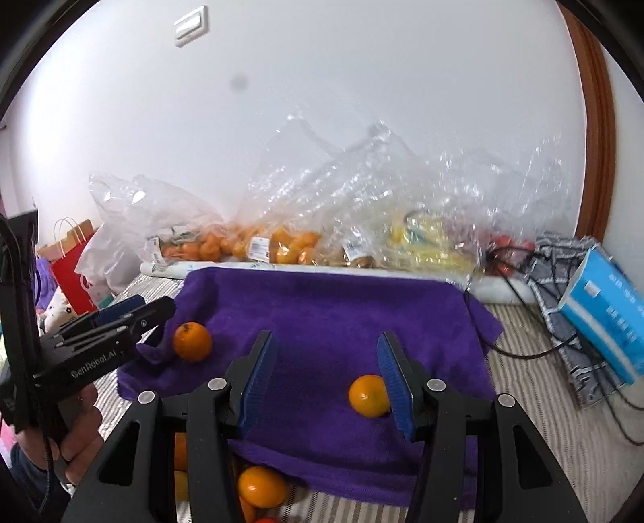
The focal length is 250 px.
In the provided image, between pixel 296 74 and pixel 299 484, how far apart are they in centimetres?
51.1

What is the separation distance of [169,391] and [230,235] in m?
0.31

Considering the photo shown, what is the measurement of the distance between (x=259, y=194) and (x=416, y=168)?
0.25m

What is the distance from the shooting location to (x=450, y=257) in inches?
10.17

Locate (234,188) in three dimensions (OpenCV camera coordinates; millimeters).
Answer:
(-181, -167, 442)

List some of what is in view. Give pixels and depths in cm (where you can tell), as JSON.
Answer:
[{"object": "red paper bag", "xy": [75, 262]}, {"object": "purple towel", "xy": [322, 306], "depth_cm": 28.5}, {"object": "smaller orange", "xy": [368, 396], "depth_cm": 16.2}, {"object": "stemmed mandarin", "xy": [192, 341], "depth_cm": 22.0}, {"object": "blue tissue box", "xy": [604, 318]}]

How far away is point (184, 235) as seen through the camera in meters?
0.43

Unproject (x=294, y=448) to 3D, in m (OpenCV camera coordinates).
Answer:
(-0.025, 0.133, 0.155)

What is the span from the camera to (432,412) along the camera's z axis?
2.60 inches

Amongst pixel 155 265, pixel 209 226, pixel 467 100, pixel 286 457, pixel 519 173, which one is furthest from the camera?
pixel 209 226

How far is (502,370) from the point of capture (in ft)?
0.60

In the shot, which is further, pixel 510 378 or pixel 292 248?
pixel 292 248

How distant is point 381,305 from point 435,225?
12.3 cm

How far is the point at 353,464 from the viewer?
0.14 m

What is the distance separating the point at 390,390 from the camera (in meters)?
0.09

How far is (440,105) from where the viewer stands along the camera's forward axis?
0.29 metres

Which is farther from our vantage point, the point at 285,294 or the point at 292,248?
the point at 292,248

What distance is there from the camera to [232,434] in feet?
0.20
